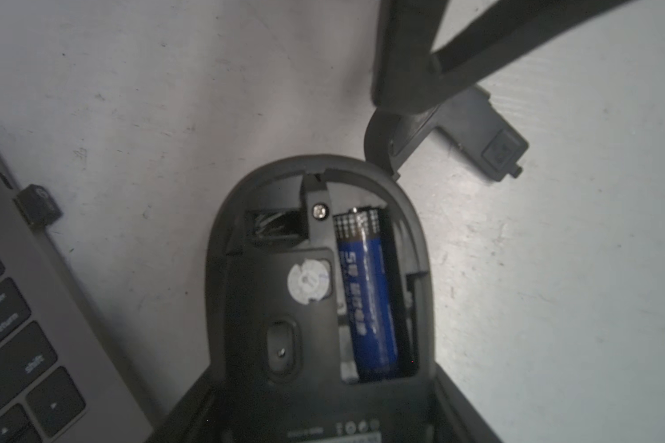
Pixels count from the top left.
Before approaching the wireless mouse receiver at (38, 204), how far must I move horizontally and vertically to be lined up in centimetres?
left 10.1 cm / up 3.1 cm
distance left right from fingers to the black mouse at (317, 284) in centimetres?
right 0.6 cm
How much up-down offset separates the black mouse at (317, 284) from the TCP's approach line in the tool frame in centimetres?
up 2.9 cm
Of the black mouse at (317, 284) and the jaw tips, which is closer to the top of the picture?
the black mouse at (317, 284)
